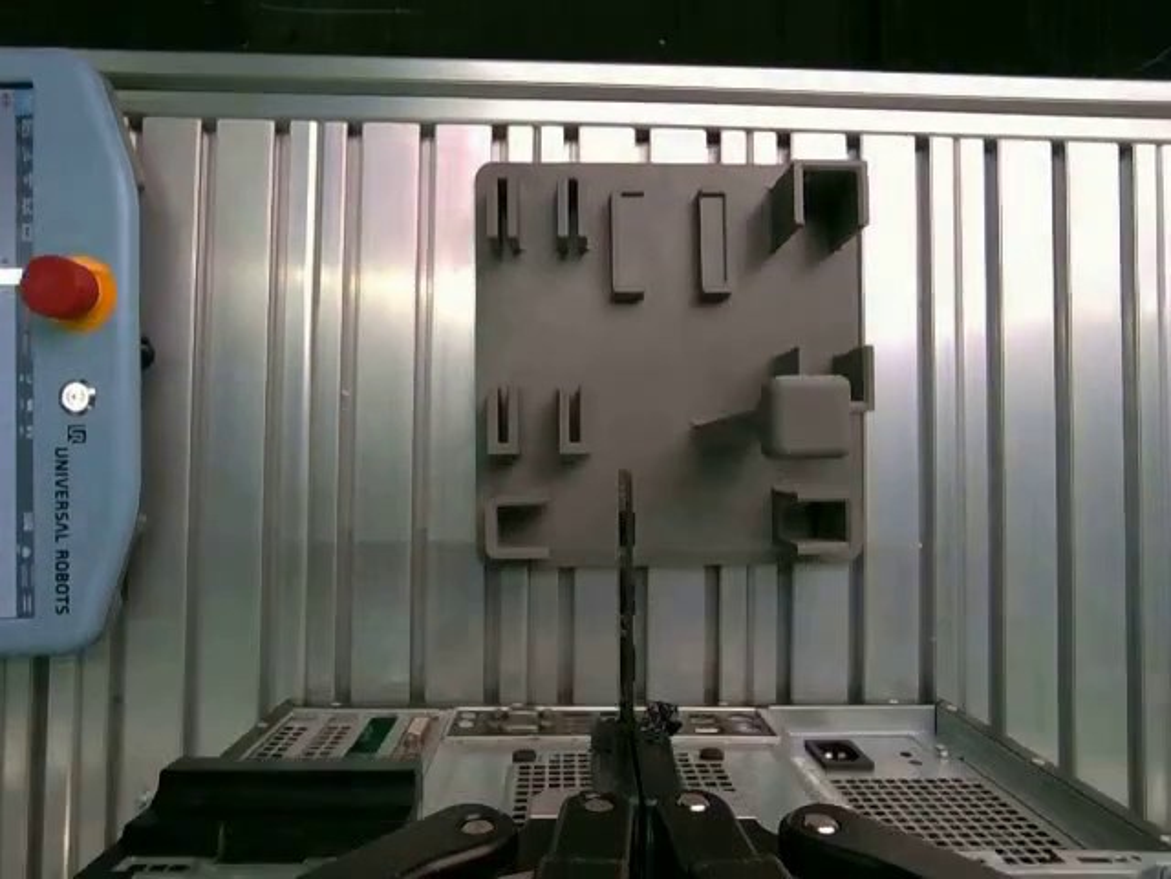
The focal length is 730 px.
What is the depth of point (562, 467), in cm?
38.6
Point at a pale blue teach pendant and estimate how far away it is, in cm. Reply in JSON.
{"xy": [55, 365], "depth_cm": 34.3}
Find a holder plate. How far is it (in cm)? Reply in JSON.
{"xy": [661, 350], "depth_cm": 39.0}
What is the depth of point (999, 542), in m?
0.399
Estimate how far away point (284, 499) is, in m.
0.386
